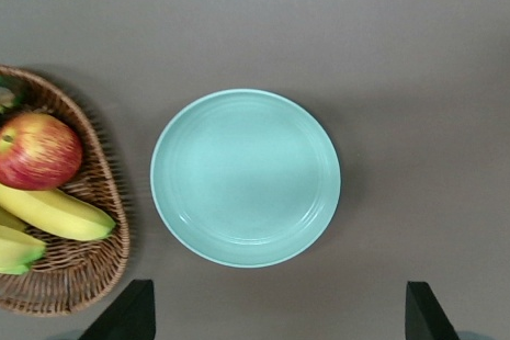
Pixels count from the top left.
Q: If only a small saucer is free to put one down on, which would fit on it more easily, the plate at 247,177 or the apple?
a. the apple
b. the plate
A: a
Q: If a gripper is opened to exactly fit the plate at 247,177 and then used on the apple, would the opening be too narrow or too wide?
a. too wide
b. too narrow
A: a
